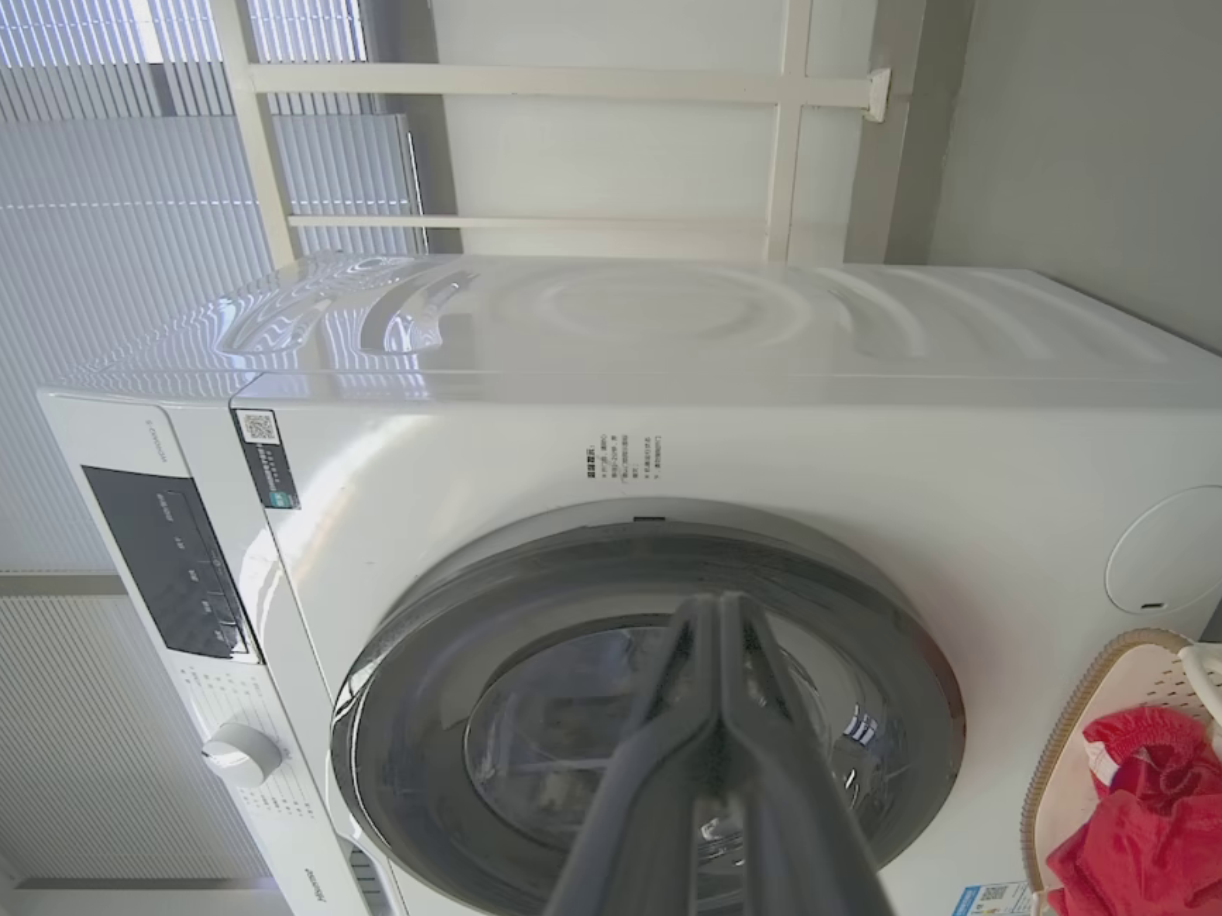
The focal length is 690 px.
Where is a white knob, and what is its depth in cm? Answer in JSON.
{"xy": [243, 756], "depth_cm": 49.2}
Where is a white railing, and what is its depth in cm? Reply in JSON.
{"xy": [788, 90], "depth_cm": 93.2}
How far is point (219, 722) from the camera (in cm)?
49.9
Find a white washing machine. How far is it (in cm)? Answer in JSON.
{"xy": [424, 467], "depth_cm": 39.0}
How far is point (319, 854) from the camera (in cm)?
57.9
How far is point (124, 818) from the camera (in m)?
1.581
